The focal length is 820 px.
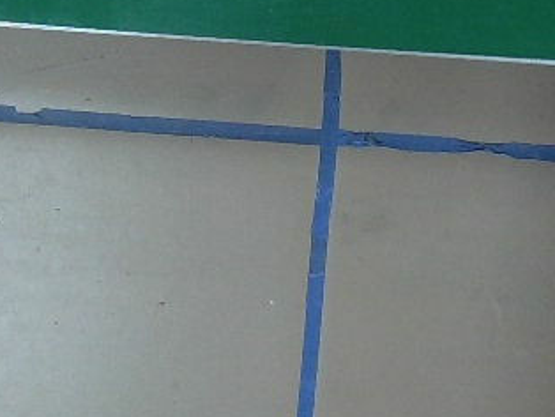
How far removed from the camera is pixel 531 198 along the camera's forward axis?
19.91 inches

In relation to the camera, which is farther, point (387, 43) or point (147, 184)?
point (147, 184)

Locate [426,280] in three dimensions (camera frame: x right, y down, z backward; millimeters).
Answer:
(92, 44, -513)

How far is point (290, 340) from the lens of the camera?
0.52m

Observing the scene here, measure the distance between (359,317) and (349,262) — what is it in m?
0.04

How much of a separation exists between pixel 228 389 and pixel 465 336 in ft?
0.50

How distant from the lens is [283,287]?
51.3 cm

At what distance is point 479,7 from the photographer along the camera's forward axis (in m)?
0.41

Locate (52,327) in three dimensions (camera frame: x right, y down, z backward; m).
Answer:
(-0.143, 0.075, -0.517)

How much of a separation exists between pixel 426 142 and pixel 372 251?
75 millimetres

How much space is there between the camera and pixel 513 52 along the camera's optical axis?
414 mm

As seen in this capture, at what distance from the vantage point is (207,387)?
52.3 centimetres

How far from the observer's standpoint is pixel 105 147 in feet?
1.64

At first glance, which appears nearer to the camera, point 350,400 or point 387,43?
point 387,43

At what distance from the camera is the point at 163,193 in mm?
505

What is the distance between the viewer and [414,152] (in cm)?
50.1

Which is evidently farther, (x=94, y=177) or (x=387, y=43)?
(x=94, y=177)

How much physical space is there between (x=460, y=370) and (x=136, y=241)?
0.22 metres

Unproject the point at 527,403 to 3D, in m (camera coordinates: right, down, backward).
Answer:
(0.157, 0.122, -0.524)

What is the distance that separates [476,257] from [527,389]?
0.09m

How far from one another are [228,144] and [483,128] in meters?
0.15
